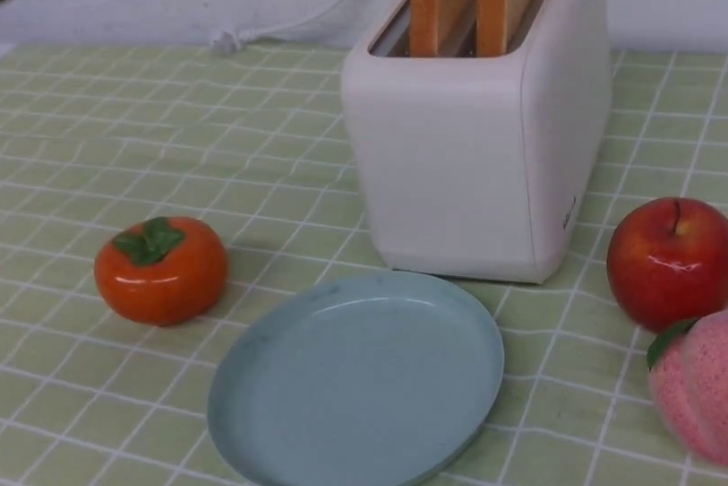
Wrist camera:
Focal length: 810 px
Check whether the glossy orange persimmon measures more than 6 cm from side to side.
yep
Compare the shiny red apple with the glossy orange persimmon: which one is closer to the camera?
shiny red apple
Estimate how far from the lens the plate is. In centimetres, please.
52.6
